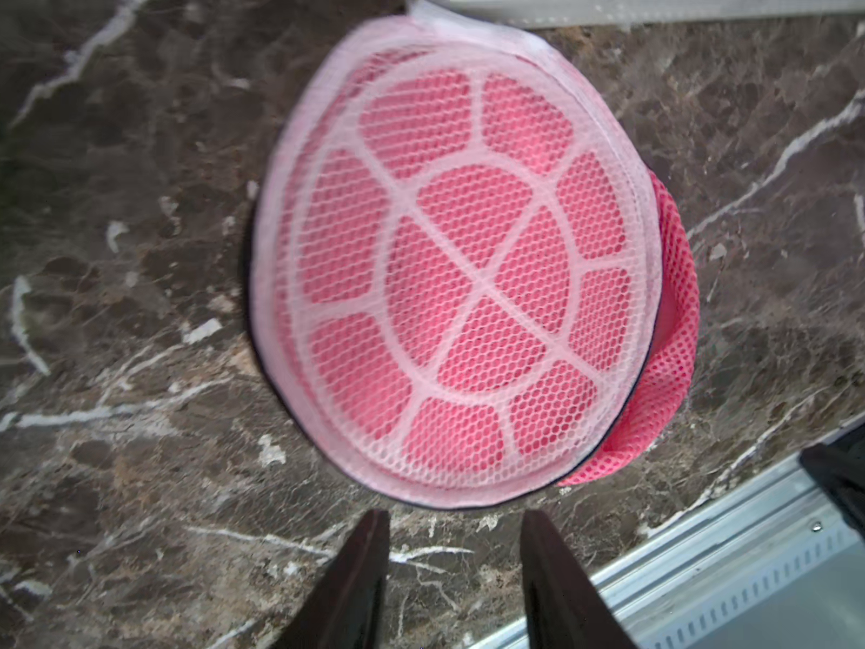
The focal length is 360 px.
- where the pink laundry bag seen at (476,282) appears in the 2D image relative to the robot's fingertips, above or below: above
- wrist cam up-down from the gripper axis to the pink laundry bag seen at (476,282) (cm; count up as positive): 3.7
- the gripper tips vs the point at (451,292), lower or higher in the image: lower
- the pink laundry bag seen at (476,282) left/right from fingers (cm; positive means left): -0.8
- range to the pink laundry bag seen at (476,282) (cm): 14.2
